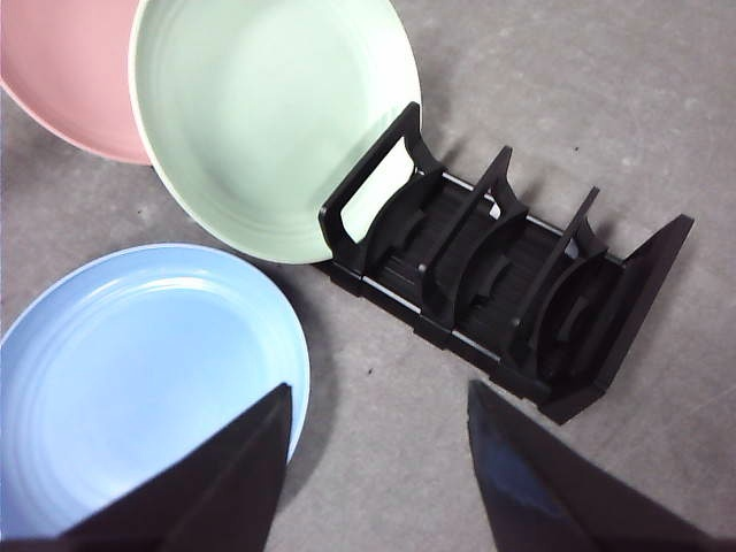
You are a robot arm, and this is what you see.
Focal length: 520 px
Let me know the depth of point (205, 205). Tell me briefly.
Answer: I'd say 11.5 inches.
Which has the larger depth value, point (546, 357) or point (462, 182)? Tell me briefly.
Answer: I think point (462, 182).
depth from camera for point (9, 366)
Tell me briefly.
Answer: Its depth is about 12.7 inches.
